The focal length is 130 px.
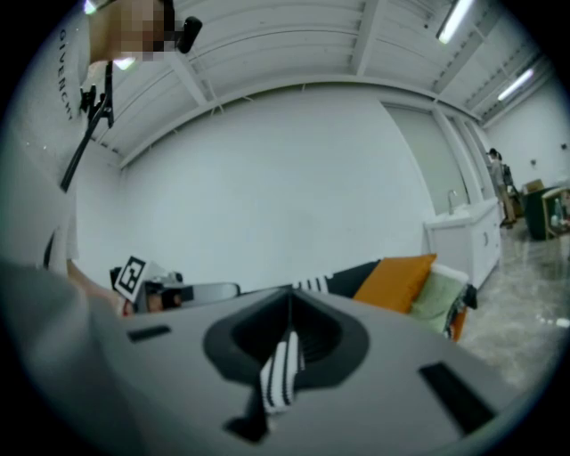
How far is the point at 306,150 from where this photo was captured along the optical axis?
3.733ft

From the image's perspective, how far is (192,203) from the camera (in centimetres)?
115.4

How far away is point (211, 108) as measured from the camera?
3.872 feet

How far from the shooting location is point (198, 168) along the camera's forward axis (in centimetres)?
120.3

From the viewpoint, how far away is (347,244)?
101.0 centimetres

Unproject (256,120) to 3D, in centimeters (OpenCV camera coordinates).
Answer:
(-34.7, -112.4, 122.6)

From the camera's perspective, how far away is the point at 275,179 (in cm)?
112.1

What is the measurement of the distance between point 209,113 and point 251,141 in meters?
0.922

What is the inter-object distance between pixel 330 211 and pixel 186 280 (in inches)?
58.36

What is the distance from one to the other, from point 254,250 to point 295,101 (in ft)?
5.553

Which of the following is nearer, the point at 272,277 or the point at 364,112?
the point at 272,277

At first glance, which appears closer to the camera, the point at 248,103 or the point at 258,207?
the point at 258,207

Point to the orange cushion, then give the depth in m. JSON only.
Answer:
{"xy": [396, 279], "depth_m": 0.552}

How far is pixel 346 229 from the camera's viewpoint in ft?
3.371

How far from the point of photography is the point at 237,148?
119.4 cm

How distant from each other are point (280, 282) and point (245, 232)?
19.83 inches

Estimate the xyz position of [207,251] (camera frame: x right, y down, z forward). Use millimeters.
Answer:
(-734, 249, 1081)

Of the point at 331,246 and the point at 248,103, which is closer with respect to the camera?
the point at 331,246
